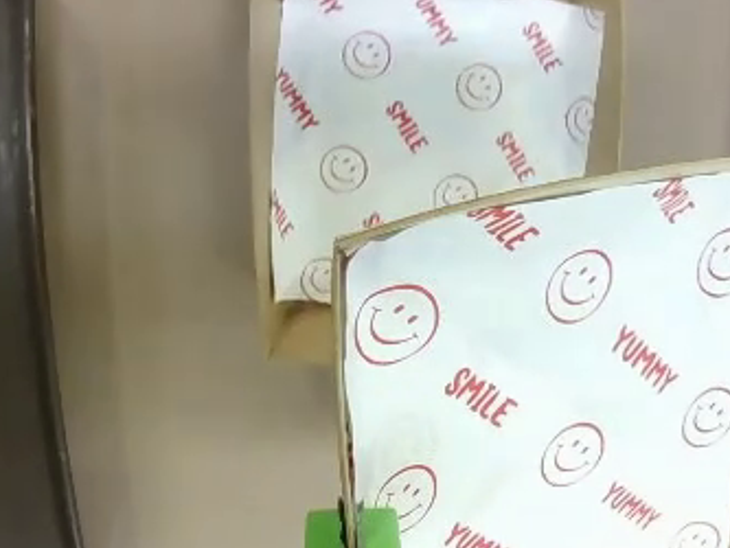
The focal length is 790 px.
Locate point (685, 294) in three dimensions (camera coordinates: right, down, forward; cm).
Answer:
(7.1, 0.4, 16.8)

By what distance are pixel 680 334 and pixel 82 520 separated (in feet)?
0.89

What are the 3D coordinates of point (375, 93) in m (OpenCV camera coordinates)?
(0.004, -0.069, 0.296)

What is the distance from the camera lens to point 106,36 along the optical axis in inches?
11.02

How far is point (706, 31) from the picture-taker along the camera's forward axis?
307 millimetres

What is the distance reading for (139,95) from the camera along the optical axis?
287 millimetres

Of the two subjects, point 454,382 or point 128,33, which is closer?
point 454,382

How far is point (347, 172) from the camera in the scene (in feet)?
0.99

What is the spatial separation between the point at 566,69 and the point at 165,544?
0.873ft

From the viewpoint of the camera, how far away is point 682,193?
161 mm

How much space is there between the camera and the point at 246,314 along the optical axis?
1.030 feet

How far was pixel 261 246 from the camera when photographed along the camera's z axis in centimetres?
28.8

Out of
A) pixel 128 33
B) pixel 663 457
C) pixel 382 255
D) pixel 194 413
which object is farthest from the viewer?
pixel 194 413

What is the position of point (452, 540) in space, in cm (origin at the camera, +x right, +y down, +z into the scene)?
(2.0, 5.9, 17.0)

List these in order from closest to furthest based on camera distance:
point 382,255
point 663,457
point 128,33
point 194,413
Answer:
point 382,255
point 663,457
point 128,33
point 194,413

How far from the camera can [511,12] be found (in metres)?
0.29

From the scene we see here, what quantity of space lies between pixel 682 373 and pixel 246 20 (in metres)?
0.20

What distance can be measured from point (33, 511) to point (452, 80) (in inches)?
10.10

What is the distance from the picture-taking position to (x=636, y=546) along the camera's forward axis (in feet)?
0.63

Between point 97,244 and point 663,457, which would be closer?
point 663,457

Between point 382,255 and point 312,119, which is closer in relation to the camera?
point 382,255

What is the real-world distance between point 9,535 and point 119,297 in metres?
0.13

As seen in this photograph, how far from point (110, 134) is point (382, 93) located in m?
0.10
